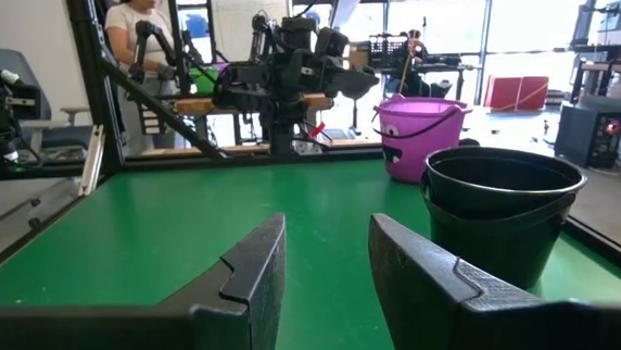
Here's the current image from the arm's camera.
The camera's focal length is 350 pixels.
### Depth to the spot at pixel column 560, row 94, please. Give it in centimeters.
420.3

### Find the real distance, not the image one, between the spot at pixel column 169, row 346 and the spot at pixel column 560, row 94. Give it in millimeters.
5208

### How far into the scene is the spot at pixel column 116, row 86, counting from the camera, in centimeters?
75.5

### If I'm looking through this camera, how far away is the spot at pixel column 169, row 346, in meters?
0.035

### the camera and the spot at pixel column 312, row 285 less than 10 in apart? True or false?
false

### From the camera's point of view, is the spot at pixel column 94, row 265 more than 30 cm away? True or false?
true

